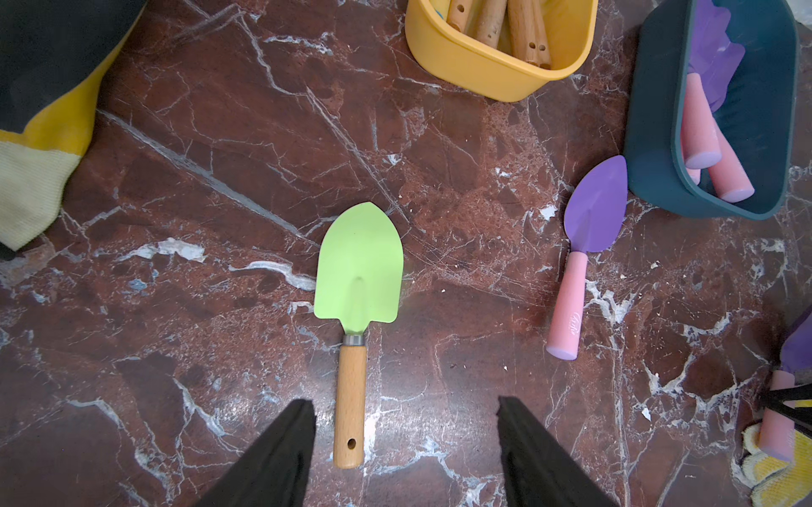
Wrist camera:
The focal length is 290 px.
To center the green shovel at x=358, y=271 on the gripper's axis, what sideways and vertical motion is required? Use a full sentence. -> The in-plane displacement from the gripper axis to the green shovel at x=358, y=271 amounts to 0.040 meters left and 0.037 meters down.
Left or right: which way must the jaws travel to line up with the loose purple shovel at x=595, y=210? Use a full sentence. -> To reach the loose purple shovel at x=595, y=210, the hand has to go right.
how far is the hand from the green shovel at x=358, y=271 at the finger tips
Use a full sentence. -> Distance from the claw tips to the green shovel at x=358, y=271 is estimated at 0.160 meters.
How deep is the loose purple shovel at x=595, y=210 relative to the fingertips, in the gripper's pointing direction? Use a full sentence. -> The axial distance from the jaws to the loose purple shovel at x=595, y=210 is 0.235 meters.
